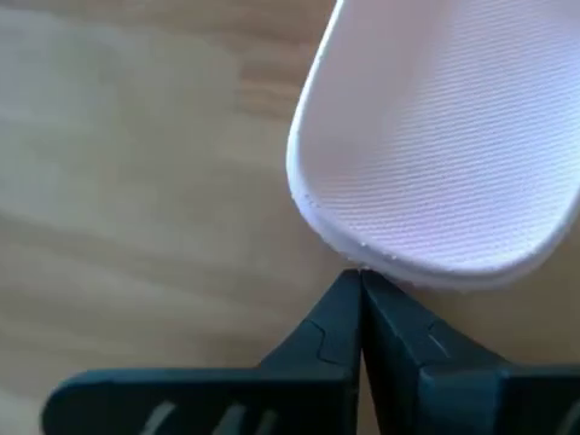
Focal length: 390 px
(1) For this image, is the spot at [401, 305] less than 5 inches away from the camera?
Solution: yes
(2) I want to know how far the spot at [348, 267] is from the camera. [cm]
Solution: ~11.8 centimeters
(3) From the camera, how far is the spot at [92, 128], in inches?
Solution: ~5.8 inches
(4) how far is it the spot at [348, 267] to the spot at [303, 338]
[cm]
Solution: ~5.4 centimeters
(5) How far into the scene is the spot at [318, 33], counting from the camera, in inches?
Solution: ~5.4 inches
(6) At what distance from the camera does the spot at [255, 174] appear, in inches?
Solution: ~5.1 inches
